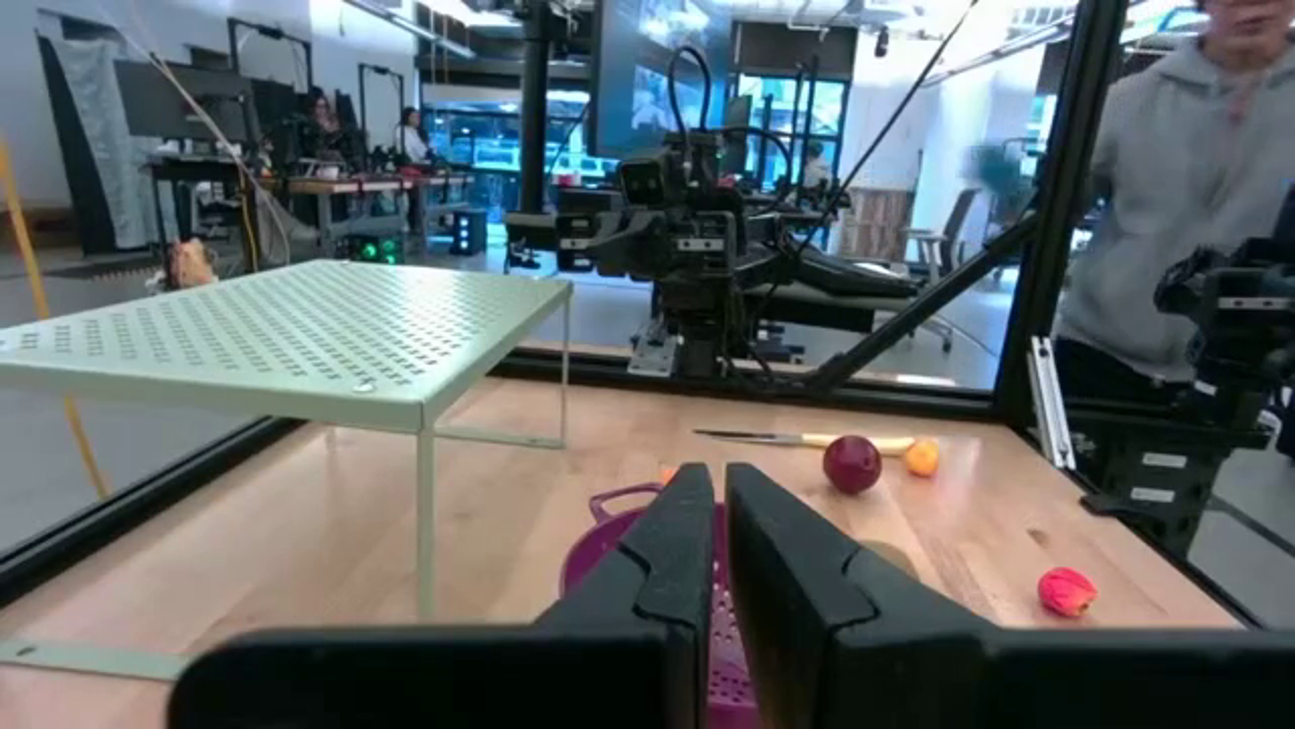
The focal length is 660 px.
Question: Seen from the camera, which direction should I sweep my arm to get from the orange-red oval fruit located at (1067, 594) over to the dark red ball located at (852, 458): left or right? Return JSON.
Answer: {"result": "left"}

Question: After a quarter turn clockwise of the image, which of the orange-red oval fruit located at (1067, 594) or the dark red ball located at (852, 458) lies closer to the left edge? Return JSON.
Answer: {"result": "the orange-red oval fruit"}

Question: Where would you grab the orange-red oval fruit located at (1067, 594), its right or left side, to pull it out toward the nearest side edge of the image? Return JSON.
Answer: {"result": "right"}

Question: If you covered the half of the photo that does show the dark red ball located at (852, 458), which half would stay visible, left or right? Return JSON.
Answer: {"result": "left"}

